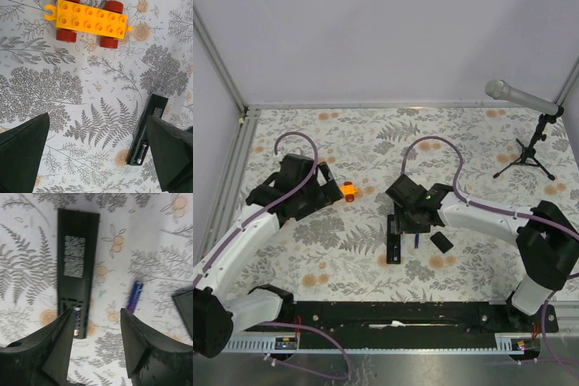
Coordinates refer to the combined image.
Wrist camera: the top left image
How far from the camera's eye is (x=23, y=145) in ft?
0.336

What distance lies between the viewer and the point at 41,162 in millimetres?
284

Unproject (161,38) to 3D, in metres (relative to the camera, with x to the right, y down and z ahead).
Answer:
(0.114, -0.103, 0.303)

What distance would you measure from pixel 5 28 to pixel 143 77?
226 mm

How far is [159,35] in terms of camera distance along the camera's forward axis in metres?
0.300

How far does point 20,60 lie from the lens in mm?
234

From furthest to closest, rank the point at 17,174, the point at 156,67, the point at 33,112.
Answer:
1. the point at 156,67
2. the point at 33,112
3. the point at 17,174

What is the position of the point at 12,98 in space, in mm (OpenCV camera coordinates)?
(-116, 3, 243)

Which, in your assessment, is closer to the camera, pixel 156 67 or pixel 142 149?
pixel 156 67

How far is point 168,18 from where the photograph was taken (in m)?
0.297

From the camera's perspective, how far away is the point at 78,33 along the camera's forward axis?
0.251 meters

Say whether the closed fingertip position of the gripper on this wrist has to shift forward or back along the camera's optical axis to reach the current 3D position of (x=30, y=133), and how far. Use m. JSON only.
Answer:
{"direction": "back", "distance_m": 0.036}

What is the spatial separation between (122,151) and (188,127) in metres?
0.174

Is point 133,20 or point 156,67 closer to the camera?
point 133,20

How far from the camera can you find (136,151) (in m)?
0.338

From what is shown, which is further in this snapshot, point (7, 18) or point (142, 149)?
point (142, 149)

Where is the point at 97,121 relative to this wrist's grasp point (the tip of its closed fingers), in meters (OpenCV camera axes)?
(0.000, 0.023, 0.152)

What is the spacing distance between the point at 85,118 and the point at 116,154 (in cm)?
10.5

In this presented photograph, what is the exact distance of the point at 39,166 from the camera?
0.285m

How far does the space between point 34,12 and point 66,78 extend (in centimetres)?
9.7

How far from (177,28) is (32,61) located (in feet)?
0.843

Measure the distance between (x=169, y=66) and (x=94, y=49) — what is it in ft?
0.502

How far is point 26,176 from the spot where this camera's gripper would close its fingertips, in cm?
6.8

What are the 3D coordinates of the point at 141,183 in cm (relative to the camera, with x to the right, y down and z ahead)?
(10.2, 19.7, 38.5)

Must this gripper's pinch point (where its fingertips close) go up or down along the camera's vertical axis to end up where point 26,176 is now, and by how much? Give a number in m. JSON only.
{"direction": "down", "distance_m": 0.029}

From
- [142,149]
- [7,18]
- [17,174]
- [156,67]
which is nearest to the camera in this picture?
[17,174]

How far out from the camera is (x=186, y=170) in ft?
0.263
